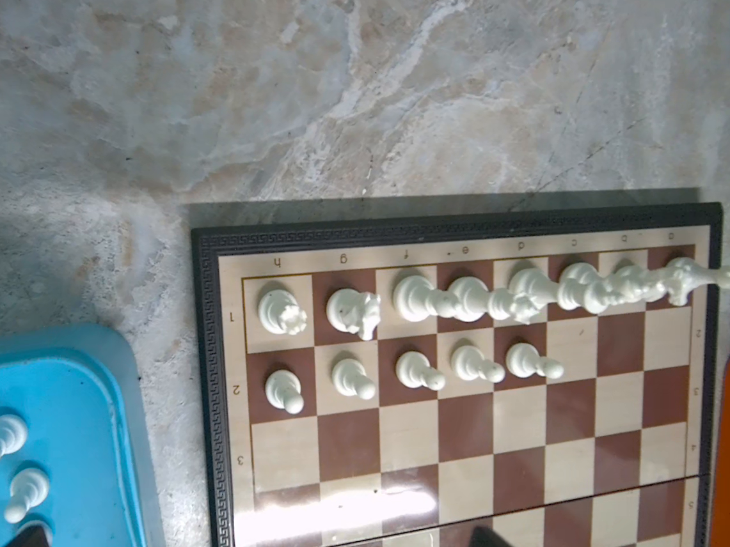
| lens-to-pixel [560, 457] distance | 26cm |
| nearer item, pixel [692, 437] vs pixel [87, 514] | Pixel [87, 514] |
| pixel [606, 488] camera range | 27cm |
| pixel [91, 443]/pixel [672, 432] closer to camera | Pixel [91, 443] |
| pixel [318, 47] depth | 21cm |
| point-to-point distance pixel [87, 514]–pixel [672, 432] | 32cm |
